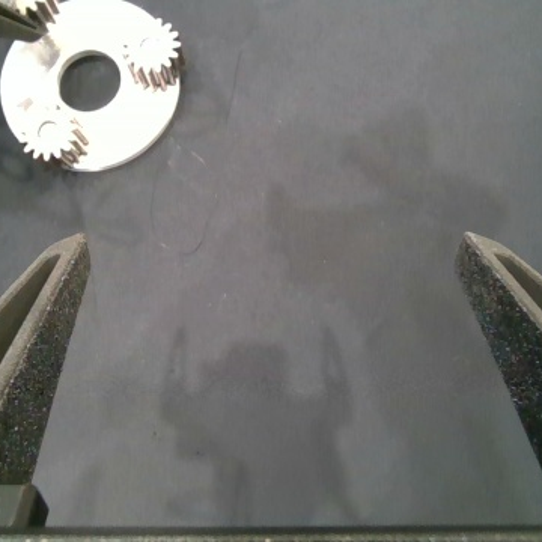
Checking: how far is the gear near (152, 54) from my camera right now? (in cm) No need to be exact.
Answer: 36 centimetres
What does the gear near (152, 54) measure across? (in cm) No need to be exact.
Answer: 4 centimetres
